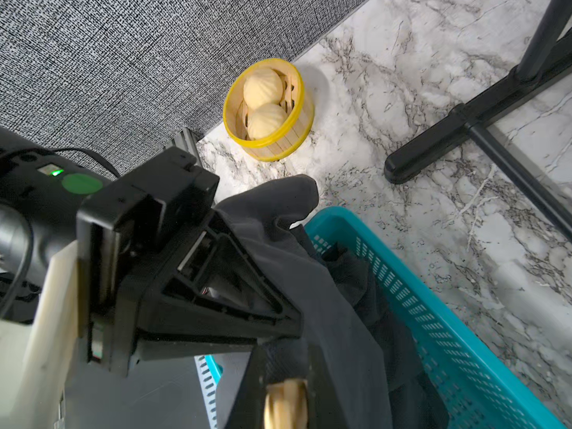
Let me know the depth of the spot at column 498, row 88. No need to be exact. Answer: ~341 millimetres.
Tell me how far into the scene the spot at column 406, row 81 sits, measured from the camera. No need to be exact. Answer: ~436 millimetres.
Please identify which of the spot at column 311, row 113 and the spot at column 507, row 250 is nearest the camera. Answer: The spot at column 507, row 250.
Calculate the distance from the spot at column 247, row 132 to the spot at column 498, row 88. No need to be exact. Answer: ~385 millimetres.
Verify: the spot at column 247, row 132 has smaller depth from the camera than the spot at column 318, row 239. Return a boolean. Answer: False
